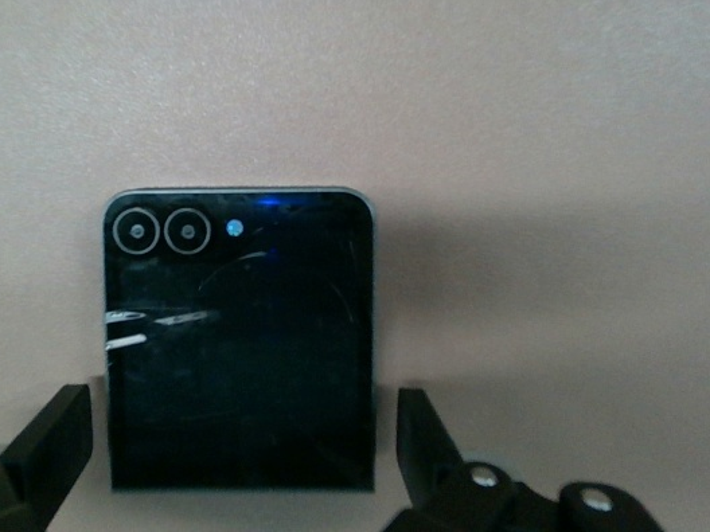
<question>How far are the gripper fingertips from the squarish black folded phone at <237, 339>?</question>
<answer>38 mm</answer>
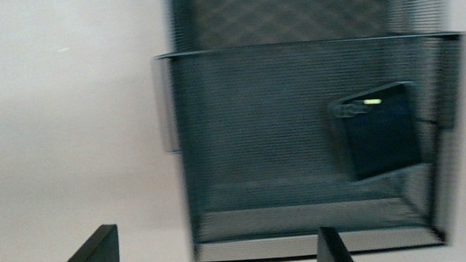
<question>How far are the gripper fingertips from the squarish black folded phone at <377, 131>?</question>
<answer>196 mm</answer>
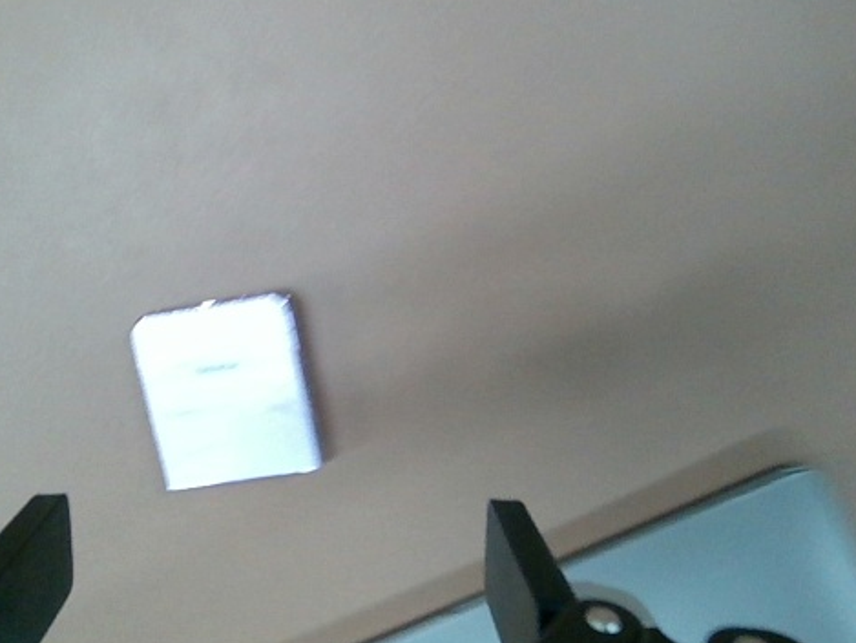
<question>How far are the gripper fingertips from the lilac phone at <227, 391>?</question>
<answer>175 mm</answer>
